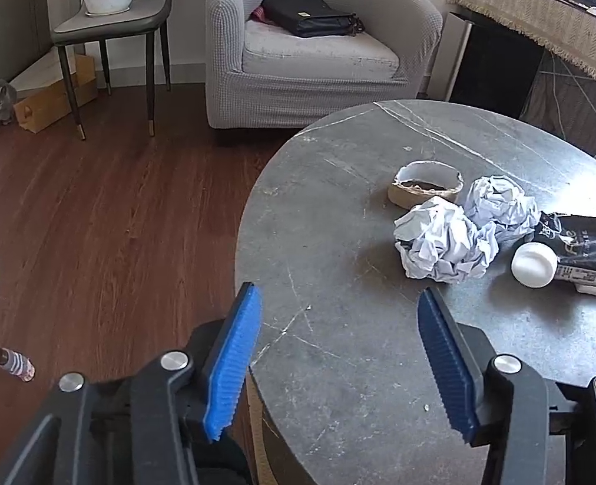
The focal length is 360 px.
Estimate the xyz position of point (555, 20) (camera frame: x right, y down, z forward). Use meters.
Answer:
(0.825, -0.704, 0.785)

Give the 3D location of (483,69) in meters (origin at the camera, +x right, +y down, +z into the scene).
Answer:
(0.816, -0.753, 1.317)

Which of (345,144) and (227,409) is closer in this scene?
(227,409)

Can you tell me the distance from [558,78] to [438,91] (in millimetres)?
611

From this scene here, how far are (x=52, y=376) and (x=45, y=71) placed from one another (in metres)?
1.95

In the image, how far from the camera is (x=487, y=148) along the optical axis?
326 millimetres

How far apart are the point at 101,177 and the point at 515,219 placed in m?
1.15

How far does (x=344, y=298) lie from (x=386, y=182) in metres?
0.12

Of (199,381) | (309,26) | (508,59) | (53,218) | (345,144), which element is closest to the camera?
(199,381)

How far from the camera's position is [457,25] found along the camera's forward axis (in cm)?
124.8

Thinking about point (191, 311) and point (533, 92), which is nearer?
point (191, 311)

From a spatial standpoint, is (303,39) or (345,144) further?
(303,39)

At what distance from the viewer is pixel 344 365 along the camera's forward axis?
0.17 meters

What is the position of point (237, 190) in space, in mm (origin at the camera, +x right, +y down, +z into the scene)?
(-179, -147, 1040)

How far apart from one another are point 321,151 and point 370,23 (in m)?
1.07

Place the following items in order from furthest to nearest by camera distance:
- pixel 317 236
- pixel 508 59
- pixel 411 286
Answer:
pixel 508 59
pixel 317 236
pixel 411 286

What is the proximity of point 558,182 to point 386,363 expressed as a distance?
11.21 inches

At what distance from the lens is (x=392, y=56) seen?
38.85 inches

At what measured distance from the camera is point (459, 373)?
0.08 metres

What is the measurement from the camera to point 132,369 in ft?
2.14

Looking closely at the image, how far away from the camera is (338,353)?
174mm

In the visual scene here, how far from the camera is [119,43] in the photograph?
52.03 inches

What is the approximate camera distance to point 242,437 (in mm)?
583
